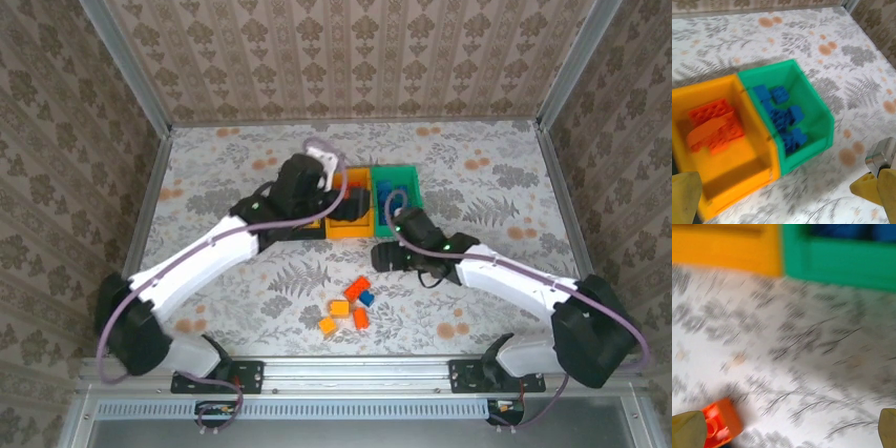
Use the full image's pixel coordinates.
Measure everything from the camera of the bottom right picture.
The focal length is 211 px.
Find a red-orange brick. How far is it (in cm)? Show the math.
Location: (721, 423)
Endpoints: (706, 406), (725, 443)
Span in the image = √((725 − 706)² + (443 − 406)²) = 42 px
Real span ≈ 3.2 cm
Depth = focal length × real span ÷ span in the image = 211 × 3.2 ÷ 42 = 16.1 cm
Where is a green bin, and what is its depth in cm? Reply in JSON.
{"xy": [869, 259], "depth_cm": 12.4}
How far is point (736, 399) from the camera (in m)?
0.184
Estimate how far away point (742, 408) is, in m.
0.182
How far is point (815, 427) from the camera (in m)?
0.165
